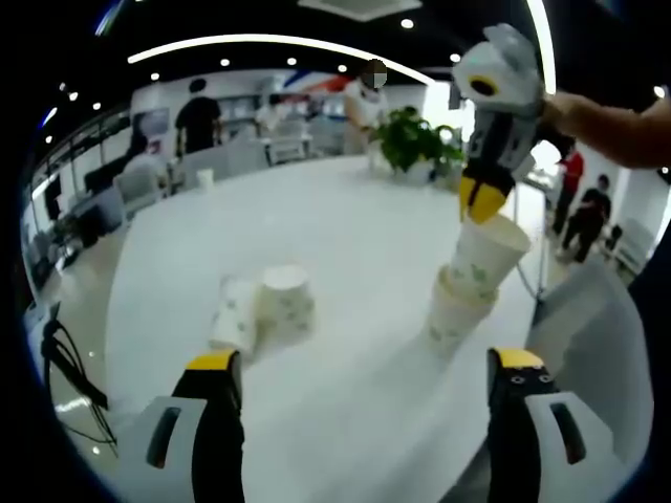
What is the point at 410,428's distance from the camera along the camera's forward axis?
0.169 meters

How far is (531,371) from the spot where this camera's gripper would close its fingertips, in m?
0.097

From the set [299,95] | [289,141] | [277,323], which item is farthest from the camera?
[299,95]

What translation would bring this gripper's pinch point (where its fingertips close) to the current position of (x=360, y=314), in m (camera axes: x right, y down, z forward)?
(0.004, 0.027, 0.172)

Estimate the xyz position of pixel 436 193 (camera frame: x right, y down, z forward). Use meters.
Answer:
(0.301, -0.249, 0.806)

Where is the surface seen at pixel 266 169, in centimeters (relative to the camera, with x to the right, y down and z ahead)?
(-47.7, -45.8, 102.5)

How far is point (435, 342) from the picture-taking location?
0.811 feet

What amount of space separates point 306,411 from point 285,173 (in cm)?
96.9

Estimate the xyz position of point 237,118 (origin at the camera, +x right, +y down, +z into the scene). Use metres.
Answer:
(-2.574, -2.937, 3.541)

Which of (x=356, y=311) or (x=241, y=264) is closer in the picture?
(x=356, y=311)

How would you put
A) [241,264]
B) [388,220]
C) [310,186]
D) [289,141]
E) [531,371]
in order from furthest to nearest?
[289,141] → [310,186] → [388,220] → [241,264] → [531,371]

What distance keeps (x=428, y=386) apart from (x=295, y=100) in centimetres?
568.0

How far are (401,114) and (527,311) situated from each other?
848 millimetres

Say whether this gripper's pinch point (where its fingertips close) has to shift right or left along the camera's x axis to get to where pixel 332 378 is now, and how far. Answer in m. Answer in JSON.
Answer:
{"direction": "left", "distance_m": 0.026}

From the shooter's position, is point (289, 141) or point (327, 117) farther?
point (327, 117)

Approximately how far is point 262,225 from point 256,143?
751 millimetres

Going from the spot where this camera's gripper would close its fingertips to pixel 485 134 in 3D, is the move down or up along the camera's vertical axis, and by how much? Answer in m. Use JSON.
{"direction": "up", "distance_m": 0.178}

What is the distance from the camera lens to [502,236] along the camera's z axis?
175mm

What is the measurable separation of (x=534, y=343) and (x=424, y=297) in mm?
222

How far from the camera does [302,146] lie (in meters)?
2.741

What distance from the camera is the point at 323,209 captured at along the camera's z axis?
592 millimetres

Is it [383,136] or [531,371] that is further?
[383,136]

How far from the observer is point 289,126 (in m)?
2.621

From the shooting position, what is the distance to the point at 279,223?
0.506 m

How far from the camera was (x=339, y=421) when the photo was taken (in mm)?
174

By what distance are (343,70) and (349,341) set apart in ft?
21.329

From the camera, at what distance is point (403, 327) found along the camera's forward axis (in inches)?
11.09
